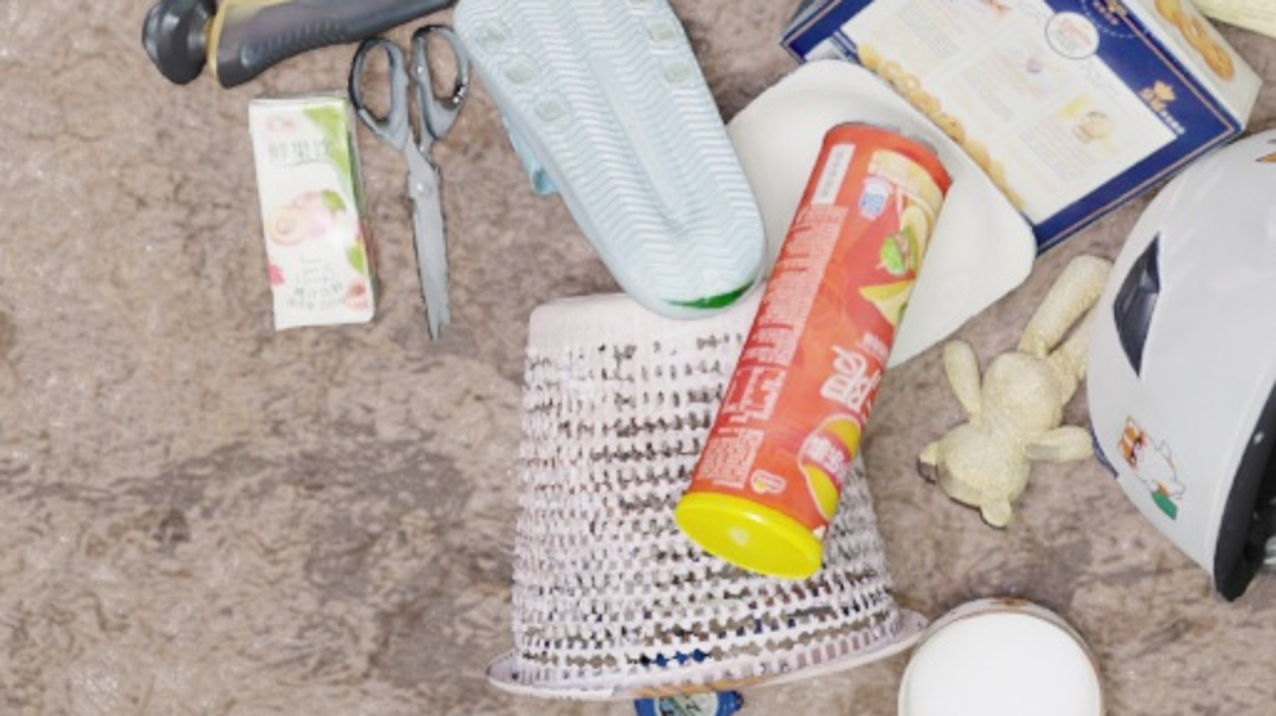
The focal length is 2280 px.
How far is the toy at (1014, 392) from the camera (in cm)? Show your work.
Edge pixels: (1105, 257), (991, 526)
Actual size across the view ~ 15.9 cm
Size in pixels = sqrt((1105 - 991)**2 + (526 - 257)**2) = 292 px
Distance = focal length * actual size / size in pixels = 2280 * 15.9 / 292 = 124.2 cm
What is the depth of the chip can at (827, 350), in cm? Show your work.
Edge pixels: (888, 130), (738, 567)
Actual size across the view ~ 22.0 cm
Size in pixels = sqrt((888 - 738)**2 + (567 - 130)**2) = 462 px
Distance = focal length * actual size / size in pixels = 2280 * 22.0 / 462 = 108.6 cm
